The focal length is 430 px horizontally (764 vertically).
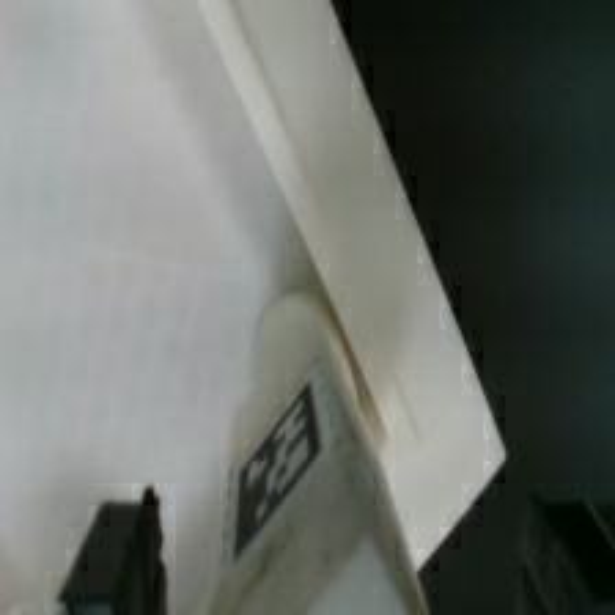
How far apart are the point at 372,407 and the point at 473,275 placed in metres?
0.05

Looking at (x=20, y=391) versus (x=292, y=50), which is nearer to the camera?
(x=292, y=50)

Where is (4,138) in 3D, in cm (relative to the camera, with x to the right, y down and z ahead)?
(-9.6, -2.9, 13.5)

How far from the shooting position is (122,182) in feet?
0.46

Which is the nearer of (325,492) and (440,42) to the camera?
(325,492)

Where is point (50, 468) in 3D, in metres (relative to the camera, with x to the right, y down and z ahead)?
(-0.091, 0.032, 0.151)

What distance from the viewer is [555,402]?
168mm

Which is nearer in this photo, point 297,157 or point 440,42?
point 297,157

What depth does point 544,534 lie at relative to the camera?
78 millimetres

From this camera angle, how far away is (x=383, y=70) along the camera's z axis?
0.472ft

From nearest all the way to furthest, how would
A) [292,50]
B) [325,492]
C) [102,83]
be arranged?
[325,492]
[292,50]
[102,83]

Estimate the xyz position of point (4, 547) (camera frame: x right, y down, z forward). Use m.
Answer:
(-0.110, 0.049, 0.154)

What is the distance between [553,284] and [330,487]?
126 millimetres

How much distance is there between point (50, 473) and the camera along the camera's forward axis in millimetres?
152

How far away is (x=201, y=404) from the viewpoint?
0.503ft

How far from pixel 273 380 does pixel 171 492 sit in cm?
6.1

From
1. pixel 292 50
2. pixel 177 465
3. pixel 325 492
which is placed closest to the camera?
pixel 325 492

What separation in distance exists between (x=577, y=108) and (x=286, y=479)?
0.13 metres

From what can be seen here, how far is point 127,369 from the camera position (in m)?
0.15

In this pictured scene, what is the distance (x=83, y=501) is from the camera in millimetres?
154

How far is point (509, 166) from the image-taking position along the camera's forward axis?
15.3cm

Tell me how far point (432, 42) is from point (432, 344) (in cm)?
5.7

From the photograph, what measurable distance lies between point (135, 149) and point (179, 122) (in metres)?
0.01
